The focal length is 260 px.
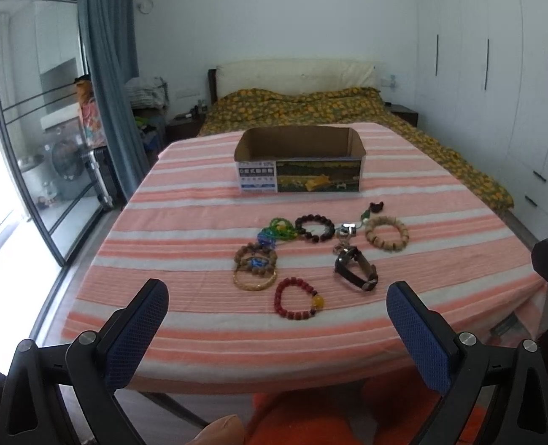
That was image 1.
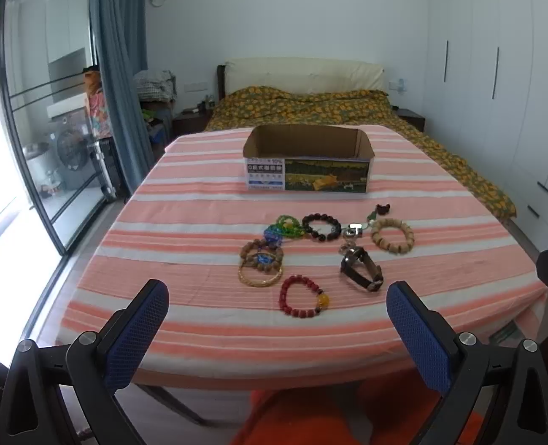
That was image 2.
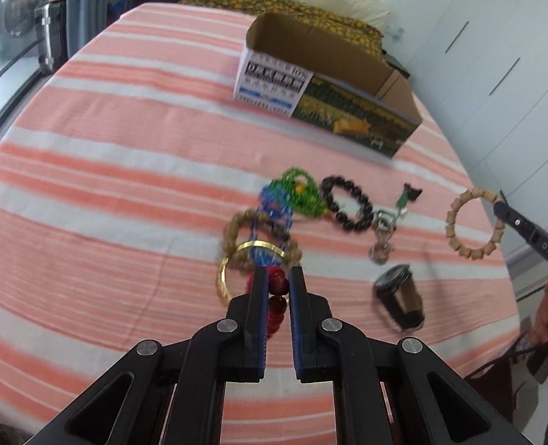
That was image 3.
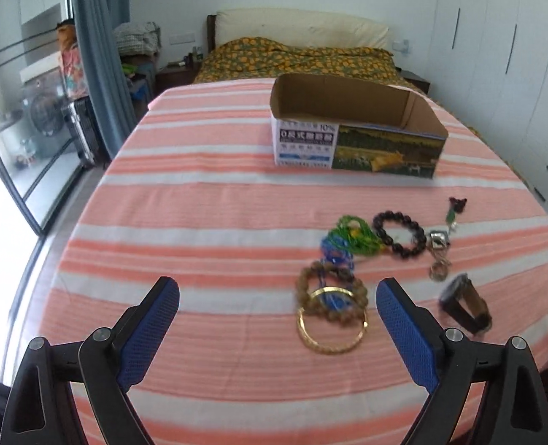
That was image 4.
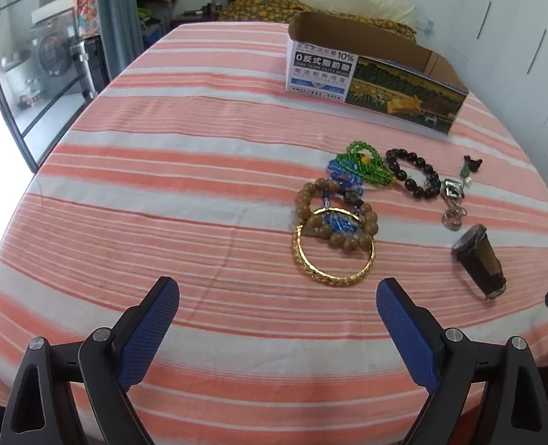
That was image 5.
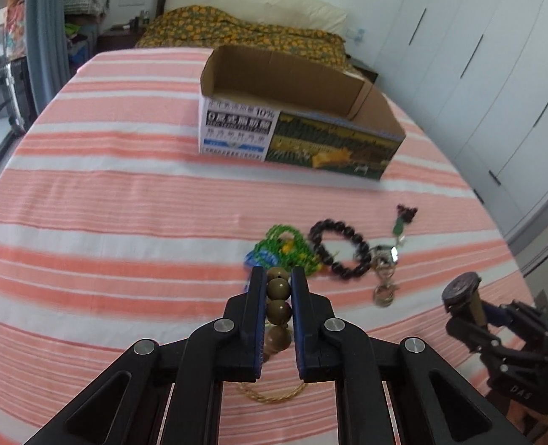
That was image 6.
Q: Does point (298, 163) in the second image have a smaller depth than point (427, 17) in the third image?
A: Yes.
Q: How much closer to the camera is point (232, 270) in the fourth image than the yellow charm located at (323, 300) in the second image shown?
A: 7 cm.
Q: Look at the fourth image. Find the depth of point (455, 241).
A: 30 cm.
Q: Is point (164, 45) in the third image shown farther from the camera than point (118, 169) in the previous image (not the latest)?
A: Yes.
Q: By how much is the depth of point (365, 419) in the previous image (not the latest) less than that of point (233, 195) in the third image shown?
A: 13 cm.
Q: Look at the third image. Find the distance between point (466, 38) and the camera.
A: 151 cm.
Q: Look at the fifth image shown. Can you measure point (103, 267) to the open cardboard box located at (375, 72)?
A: 38 cm.
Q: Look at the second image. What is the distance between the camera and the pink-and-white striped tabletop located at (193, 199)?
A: 57 cm.
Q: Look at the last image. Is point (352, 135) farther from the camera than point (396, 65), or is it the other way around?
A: Point (396, 65).
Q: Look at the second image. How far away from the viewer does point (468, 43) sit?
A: 151 cm.
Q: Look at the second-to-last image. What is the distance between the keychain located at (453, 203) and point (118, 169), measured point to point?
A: 36 cm.
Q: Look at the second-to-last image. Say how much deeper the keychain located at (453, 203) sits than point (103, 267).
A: 8 cm.
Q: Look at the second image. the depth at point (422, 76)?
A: 239 cm.
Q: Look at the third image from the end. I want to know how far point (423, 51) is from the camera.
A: 211 cm.
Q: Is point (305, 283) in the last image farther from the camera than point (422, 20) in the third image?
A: No.
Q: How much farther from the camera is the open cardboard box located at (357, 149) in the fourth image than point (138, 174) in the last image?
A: 9 cm.
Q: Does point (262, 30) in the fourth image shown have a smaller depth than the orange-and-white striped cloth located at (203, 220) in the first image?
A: No.
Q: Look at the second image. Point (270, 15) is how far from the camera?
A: 202 cm.
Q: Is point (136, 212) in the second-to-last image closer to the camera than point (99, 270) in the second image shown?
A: Yes.
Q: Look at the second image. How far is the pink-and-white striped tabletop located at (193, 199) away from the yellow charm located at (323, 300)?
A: 37 cm.
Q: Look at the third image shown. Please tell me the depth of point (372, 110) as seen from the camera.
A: 32 cm.
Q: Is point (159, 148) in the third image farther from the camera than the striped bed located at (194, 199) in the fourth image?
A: No.
